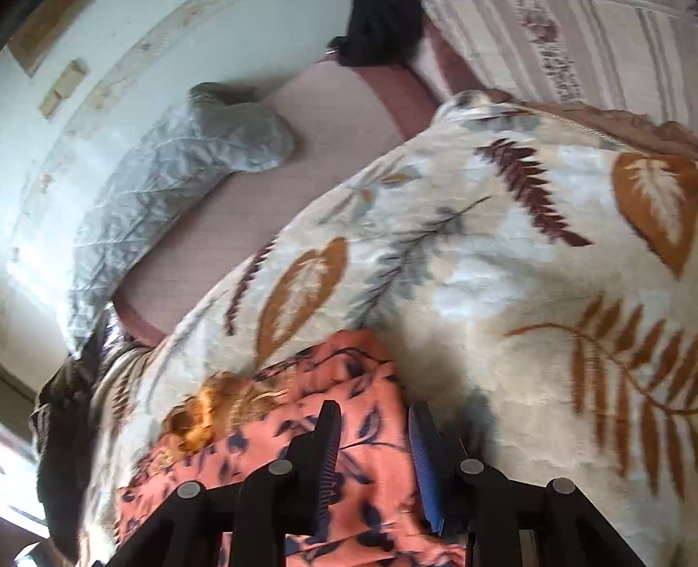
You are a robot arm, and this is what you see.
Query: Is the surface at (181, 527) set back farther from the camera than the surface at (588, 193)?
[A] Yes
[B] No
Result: [B]
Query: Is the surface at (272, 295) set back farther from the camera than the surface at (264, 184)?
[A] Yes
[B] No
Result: [B]
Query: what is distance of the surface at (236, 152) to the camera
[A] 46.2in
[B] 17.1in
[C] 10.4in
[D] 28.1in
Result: [B]
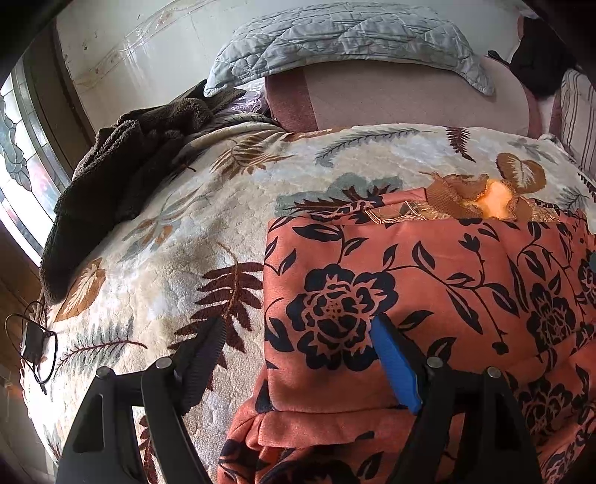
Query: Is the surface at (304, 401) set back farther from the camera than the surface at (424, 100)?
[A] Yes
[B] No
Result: [B]
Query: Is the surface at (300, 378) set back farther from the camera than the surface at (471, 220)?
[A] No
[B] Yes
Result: [A]
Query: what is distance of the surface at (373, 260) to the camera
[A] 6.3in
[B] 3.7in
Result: [A]
